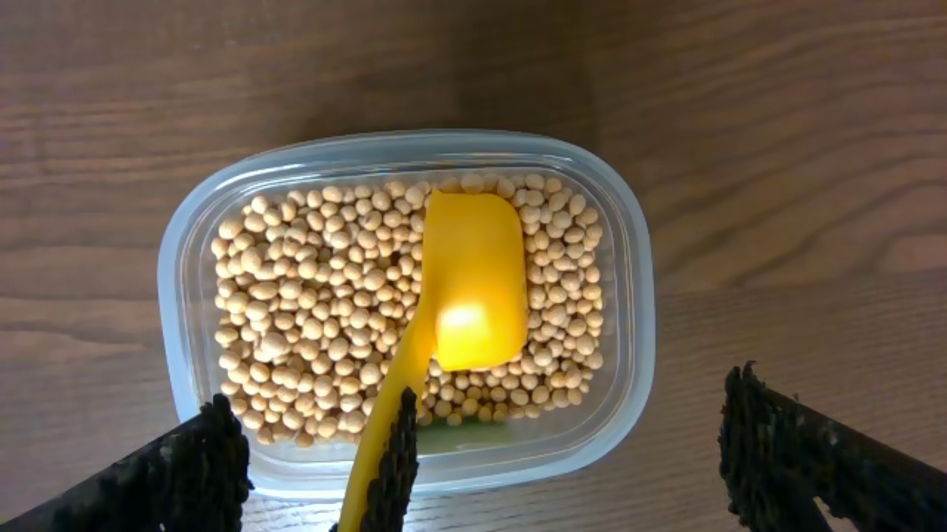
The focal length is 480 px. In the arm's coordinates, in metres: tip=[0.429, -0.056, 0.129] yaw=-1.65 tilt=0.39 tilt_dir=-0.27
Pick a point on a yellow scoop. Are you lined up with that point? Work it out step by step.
Yellow scoop: at (468, 322)
Spot straight below the gripper: (455, 362)
Gap right in the image ≈ 0.004 m
Gap up in the image ≈ 0.013 m
Image right, in the arm's axes = (cos(yaw), sin(yaw)) = (cos(-1.65), sin(-1.65)) = (-0.079, -0.997)
Image up, in the arm's axes = (-sin(yaw), cos(yaw)) = (0.997, -0.079)
Move = gap right × image right + gap up × image up = 0.004 × (-0.079, -0.997) + 0.013 × (0.997, -0.079) = (0.013, -0.005) m
Goal = tip + move = (0.429, -0.056) + (0.013, -0.005) = (0.442, -0.061) m
Distance to move = √(0.013² + (-0.005)²) = 0.014 m
Lined up (within 0.02 m)? 0.014 < 0.02, so yes
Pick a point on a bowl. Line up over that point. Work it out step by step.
Bowl: at (489, 455)
Spot straight below the gripper: (455, 362)
Gap right in the image ≈ 0.013 m
Gap up in the image ≈ -0.035 m
Image right, in the arm's axes = (cos(yaw), sin(yaw)) = (cos(-1.65), sin(-1.65)) = (-0.079, -0.997)
Image up, in the arm's axes = (-sin(yaw), cos(yaw)) = (0.997, -0.079)
Move = gap right × image right + gap up × image up = 0.013 × (-0.079, -0.997) + (-0.035) × (0.997, -0.079) = (-0.036, -0.010) m
Goal = tip + move = (0.429, -0.056) + (-0.036, -0.010) = (0.393, -0.066) m
Distance to move = √((-0.036)² + (-0.010)²) = 0.037 m
Lined up to begin with (within 0.02 m)? 0.037 ≥ 0.02, so no
